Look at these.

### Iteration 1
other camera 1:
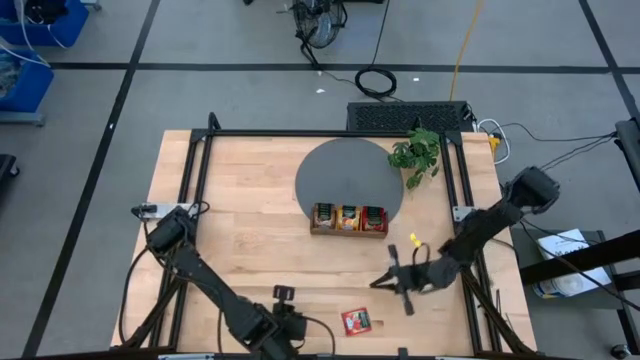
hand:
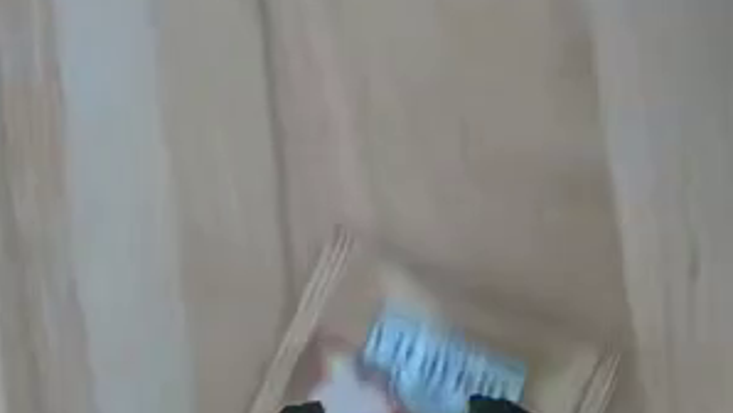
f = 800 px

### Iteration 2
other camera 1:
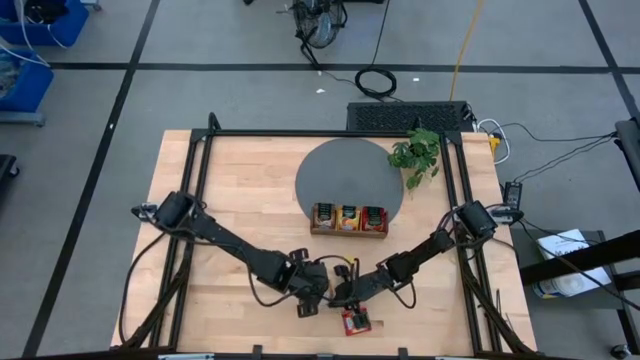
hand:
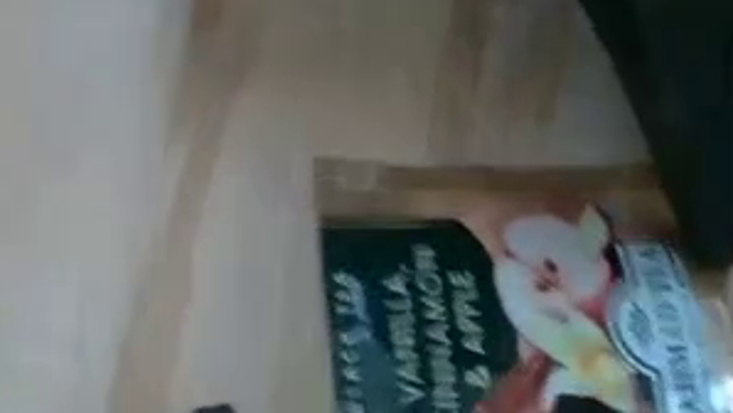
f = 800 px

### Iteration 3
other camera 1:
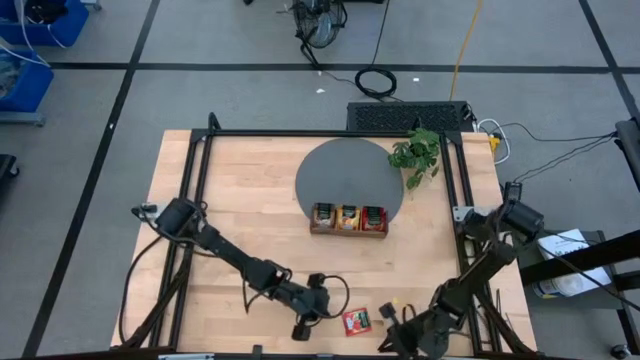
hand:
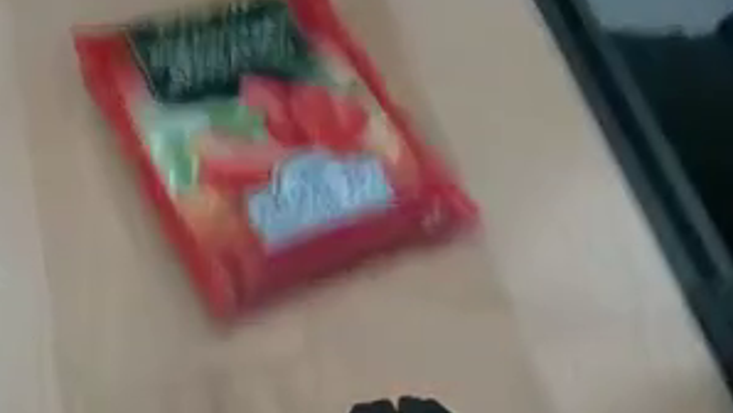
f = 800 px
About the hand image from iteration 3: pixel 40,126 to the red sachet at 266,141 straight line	5 cm
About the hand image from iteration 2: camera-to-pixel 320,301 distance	14 cm
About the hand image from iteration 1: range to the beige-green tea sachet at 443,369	17 cm
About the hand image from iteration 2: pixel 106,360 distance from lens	14 cm
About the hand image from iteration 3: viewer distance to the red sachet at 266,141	17 cm
